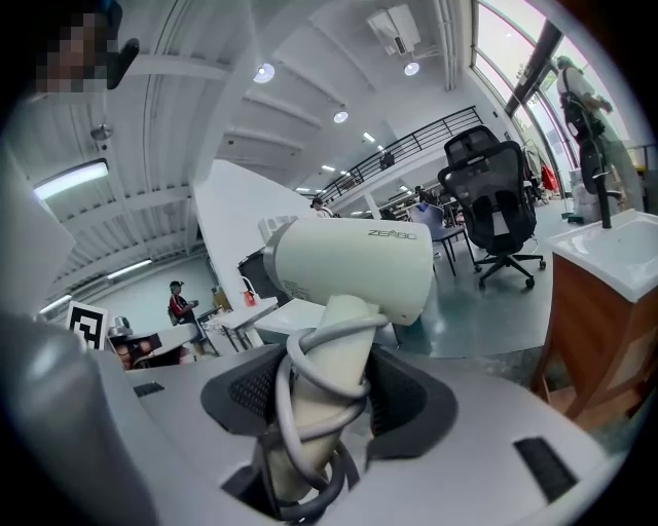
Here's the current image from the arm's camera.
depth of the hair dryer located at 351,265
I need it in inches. About 3.8 inches from the camera.
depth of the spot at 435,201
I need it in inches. About 113.1 inches from the camera.
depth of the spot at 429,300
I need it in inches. About 46.7 inches from the camera.
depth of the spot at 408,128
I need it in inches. About 162.9 inches from the camera.
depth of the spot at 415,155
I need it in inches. About 170.0 inches from the camera.
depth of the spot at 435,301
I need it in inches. About 44.7 inches from the camera.
